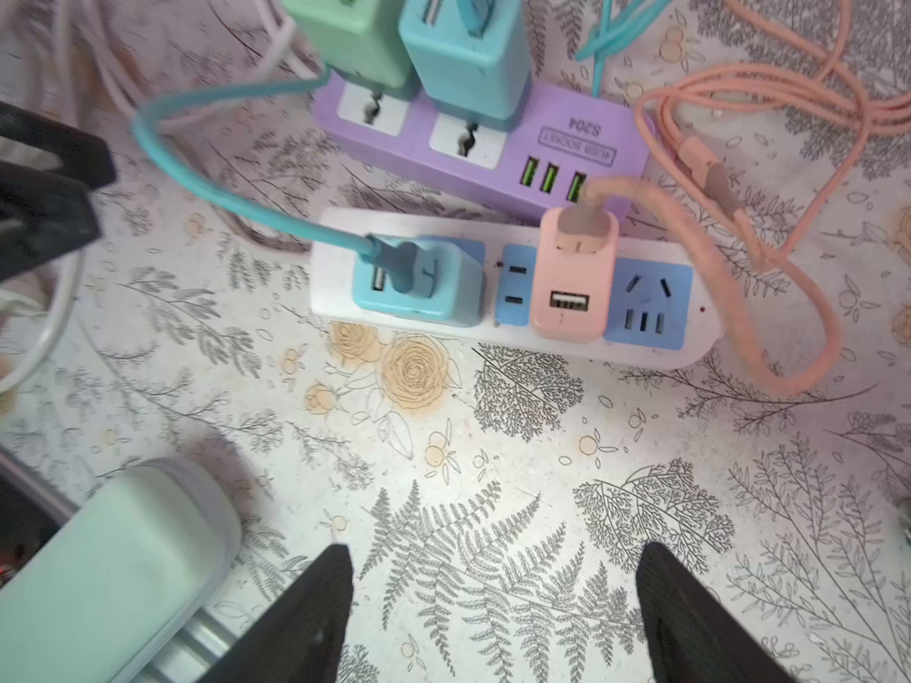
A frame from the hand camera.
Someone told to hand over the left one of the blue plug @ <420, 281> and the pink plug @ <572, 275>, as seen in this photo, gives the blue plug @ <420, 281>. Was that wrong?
no
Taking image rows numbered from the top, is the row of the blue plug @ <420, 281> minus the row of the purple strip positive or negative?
positive
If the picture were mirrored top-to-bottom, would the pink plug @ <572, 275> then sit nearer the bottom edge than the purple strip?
no
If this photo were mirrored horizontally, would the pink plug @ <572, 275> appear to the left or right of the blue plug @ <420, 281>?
left
